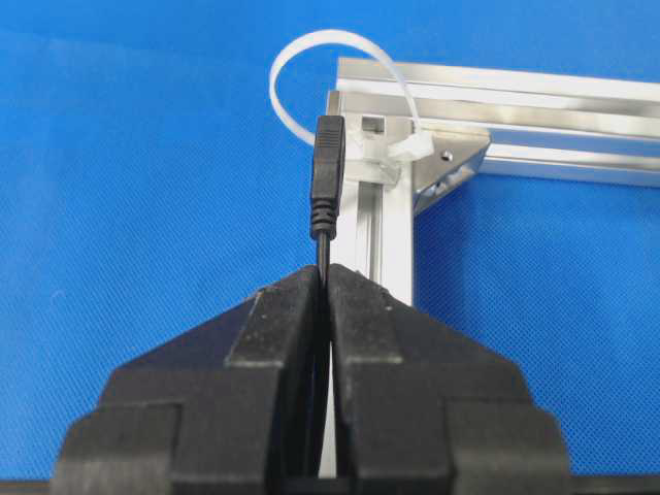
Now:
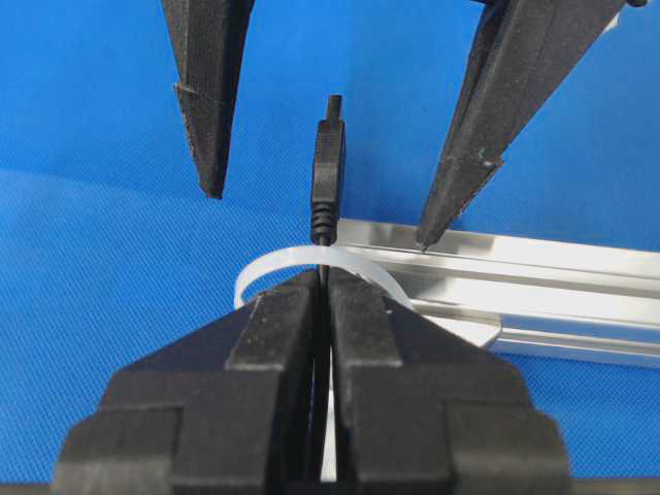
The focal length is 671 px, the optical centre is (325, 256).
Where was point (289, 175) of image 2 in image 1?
hidden
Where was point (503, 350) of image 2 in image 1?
[493, 170]
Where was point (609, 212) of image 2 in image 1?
[588, 68]
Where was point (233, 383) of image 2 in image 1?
on the gripper
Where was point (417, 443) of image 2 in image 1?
on the gripper
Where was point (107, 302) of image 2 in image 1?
[160, 141]
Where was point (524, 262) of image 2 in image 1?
[508, 89]
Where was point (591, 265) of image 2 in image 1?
[565, 90]
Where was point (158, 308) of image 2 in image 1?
[203, 145]
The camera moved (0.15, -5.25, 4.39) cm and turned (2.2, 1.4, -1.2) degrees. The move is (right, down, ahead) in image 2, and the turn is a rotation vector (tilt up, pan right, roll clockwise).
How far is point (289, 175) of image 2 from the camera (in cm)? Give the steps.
Same point in image 1: hidden, so can't triangulate
Estimated depth ≈ 25.8 cm
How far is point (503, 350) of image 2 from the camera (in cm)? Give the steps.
Same point in image 1: (493, 170)
Lens distortion: small
Corrected for the turn = (493, 170) rotated by (-2.2, -1.4, 1.2) degrees = (477, 200)
Parallax in y = 200 − 350 = -150 px
Pixels from centre = 200 − 256 = -56 px
Depth = (focal length × move down − pixels from centre × move ahead) / parallax = (671 × (-5.25) − (-56) × 4.39) / (-150) = (-3522.75 − (-245.84)) / (-150) = -3276.91 / (-150) = 21.8 cm
